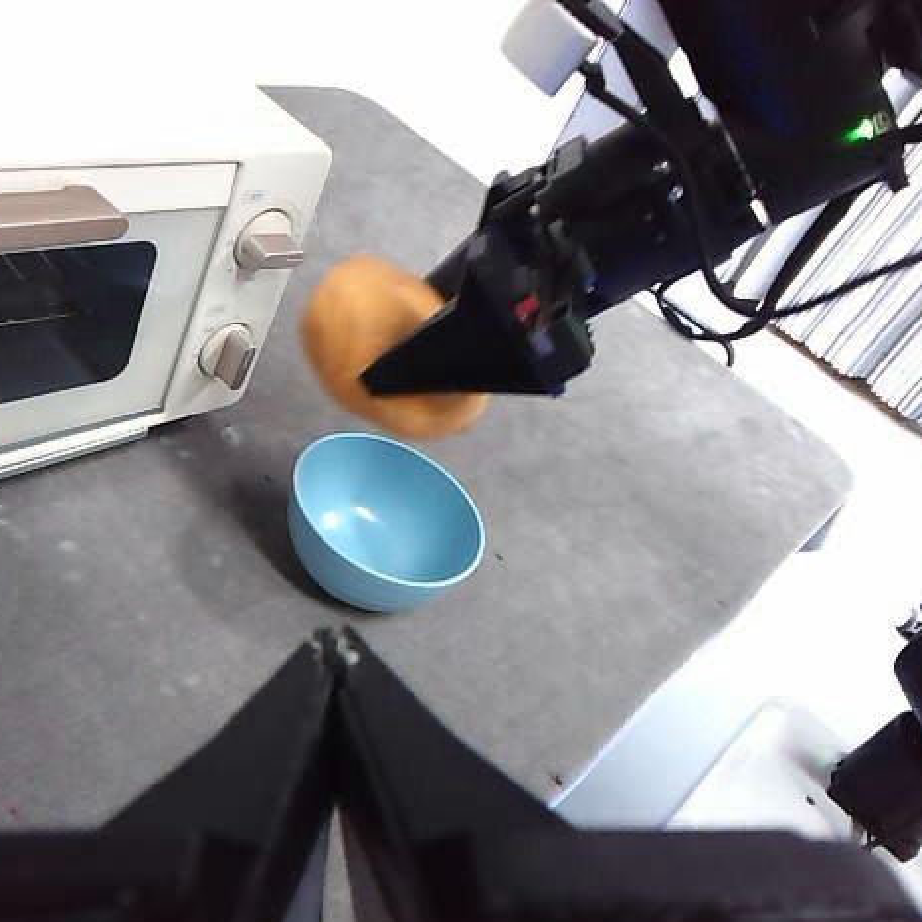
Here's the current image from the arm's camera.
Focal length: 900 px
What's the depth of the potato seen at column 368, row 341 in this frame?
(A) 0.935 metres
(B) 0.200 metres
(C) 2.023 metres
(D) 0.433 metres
(D) 0.433 metres
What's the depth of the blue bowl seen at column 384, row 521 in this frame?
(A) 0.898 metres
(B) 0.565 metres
(B) 0.565 metres
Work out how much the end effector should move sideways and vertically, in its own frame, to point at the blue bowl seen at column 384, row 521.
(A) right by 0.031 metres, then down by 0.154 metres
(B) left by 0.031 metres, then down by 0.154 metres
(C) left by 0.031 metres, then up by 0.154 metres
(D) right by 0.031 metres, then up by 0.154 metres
(A) right by 0.031 metres, then down by 0.154 metres
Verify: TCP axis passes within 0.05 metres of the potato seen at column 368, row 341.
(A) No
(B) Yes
(B) Yes
